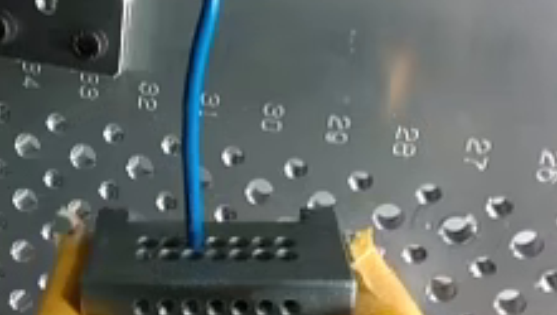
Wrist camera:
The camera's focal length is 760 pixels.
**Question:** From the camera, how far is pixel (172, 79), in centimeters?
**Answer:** 23.3

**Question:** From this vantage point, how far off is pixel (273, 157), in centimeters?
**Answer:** 23.6

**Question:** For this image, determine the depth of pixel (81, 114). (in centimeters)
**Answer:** 24.1

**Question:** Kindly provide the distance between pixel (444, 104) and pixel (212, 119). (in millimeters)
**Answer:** 69

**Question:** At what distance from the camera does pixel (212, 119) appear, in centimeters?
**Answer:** 23.5

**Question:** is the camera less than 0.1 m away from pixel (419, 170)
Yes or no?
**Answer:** no

